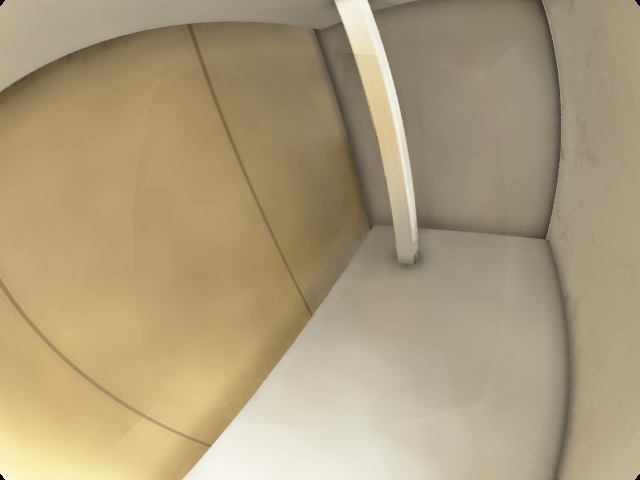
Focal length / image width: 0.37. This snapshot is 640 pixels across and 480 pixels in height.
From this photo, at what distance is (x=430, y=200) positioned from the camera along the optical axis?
463 millimetres

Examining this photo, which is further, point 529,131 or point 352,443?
point 529,131

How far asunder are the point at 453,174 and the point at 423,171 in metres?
0.062

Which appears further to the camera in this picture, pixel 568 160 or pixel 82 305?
pixel 568 160

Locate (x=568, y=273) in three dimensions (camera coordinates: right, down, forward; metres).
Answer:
(0.373, 0.050, 0.216)

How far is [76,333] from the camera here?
12.6cm

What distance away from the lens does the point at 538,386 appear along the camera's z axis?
0.511 feet

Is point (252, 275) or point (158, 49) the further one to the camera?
point (252, 275)

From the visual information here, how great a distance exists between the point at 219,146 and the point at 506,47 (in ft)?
1.508

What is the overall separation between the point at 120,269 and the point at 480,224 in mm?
589

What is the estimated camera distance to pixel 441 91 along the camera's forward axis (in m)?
0.320

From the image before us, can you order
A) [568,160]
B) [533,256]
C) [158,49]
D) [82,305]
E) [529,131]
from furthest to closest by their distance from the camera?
[533,256]
[529,131]
[568,160]
[158,49]
[82,305]

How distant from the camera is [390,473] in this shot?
15.2 cm

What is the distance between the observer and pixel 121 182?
163 millimetres

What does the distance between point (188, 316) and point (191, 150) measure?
0.605 ft

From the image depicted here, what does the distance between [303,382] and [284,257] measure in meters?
0.184

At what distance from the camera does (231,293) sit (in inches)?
11.13

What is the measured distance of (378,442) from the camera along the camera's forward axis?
0.187 meters

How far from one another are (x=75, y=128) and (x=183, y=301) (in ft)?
0.697

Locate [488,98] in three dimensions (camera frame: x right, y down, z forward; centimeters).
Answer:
(28.2, -23.7, 28.0)

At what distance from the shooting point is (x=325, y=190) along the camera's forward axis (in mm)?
429

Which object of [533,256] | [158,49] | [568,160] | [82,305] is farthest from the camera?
[533,256]

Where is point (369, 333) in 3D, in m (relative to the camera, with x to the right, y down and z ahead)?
(0.070, 0.133, 0.317)
